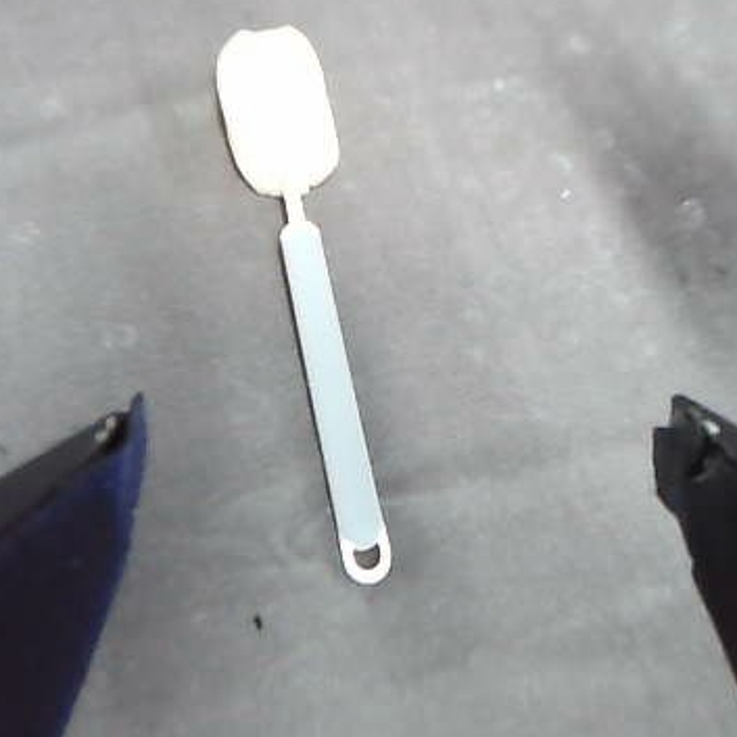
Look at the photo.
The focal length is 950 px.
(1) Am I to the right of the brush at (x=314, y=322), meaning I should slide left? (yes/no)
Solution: Yes
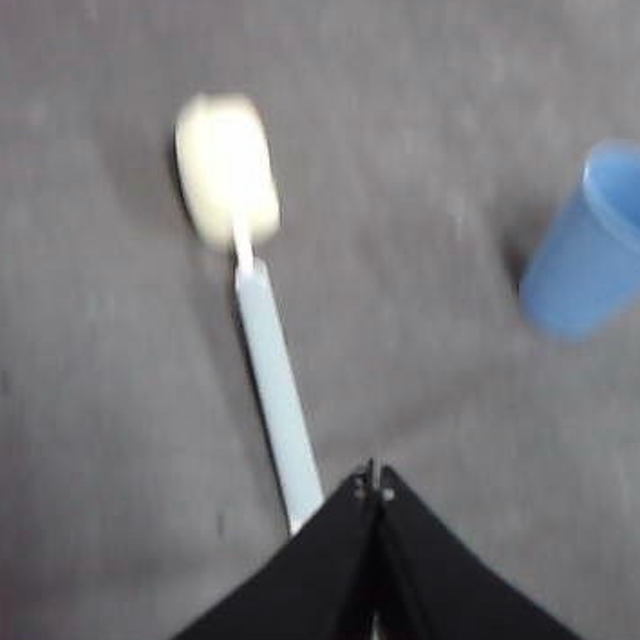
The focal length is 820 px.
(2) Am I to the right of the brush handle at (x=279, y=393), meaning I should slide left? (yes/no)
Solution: Yes
